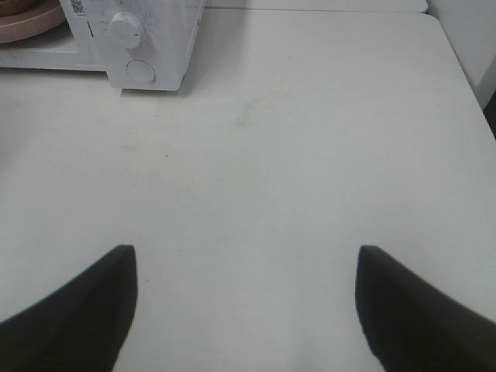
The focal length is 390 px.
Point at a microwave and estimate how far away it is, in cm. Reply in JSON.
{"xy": [136, 40], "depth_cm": 44.2}
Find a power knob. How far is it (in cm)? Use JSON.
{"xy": [126, 29], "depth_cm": 43.1}
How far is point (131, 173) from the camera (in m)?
0.435
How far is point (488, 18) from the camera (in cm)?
49.3
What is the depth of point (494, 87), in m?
0.504
